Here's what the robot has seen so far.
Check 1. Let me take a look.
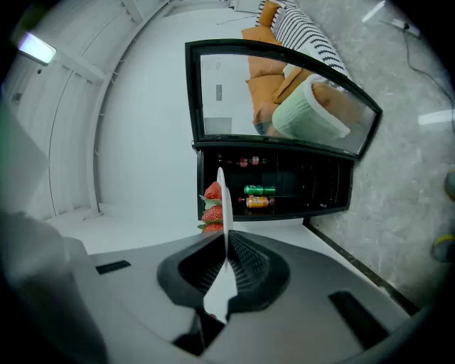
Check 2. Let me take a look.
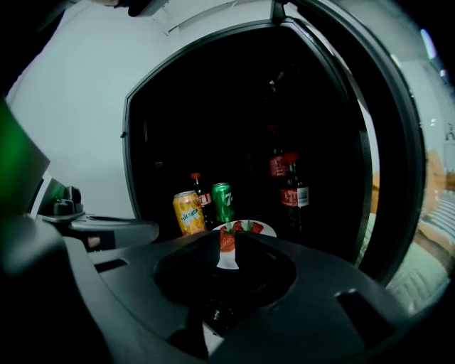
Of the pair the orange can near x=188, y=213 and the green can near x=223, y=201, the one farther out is the green can.
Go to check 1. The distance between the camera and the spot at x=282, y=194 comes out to 32.8 inches.
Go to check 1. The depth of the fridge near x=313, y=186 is 28.2 inches.
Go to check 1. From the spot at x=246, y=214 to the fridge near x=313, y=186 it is 24.3 inches.
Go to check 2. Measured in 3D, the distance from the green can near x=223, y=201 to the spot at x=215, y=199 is 0.9 inches.
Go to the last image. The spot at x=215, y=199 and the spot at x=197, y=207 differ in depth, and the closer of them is the spot at x=197, y=207.
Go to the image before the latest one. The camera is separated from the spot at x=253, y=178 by 30.3 inches.
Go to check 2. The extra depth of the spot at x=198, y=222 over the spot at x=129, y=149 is 2.9 inches.
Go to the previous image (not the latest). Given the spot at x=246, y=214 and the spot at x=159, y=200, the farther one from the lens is the spot at x=159, y=200.
